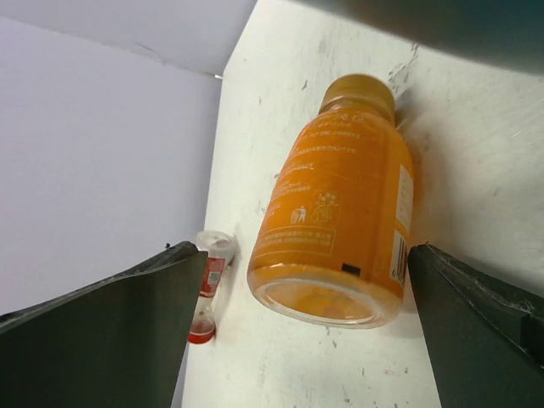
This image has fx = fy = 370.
> If the photo is trimmed a little at a time from the top, which of the orange bottle at x=328, y=263 or the gold cap at x=358, y=88 gets cut off first?
the gold cap
> If someone said the orange bottle at x=328, y=263 is nearer the camera than the gold cap at x=358, y=88, would they be right or wrong?
right
